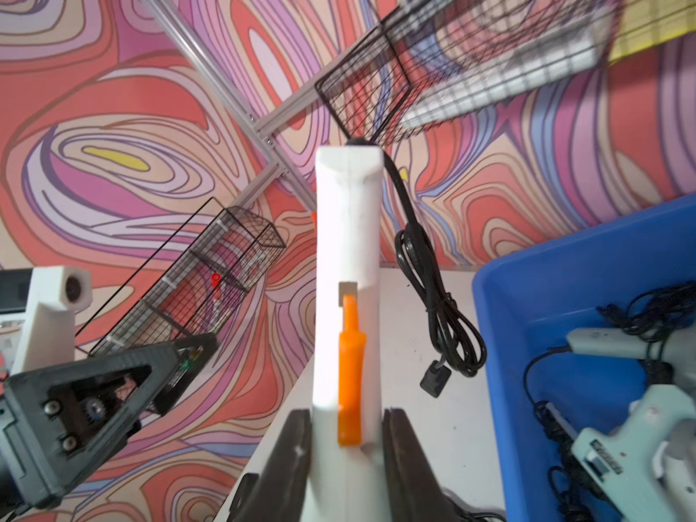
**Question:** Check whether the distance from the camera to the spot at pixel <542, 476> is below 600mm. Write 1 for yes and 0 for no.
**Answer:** 1

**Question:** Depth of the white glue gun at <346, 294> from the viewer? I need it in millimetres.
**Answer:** approx. 89mm

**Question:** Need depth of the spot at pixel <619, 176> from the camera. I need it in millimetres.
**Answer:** approx. 396mm

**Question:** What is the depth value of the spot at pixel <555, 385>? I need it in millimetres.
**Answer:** approx. 407mm

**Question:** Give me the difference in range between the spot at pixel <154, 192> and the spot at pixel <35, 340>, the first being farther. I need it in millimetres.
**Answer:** approx. 394mm

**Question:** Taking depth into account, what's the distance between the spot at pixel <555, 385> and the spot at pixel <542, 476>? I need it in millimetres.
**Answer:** approx. 132mm

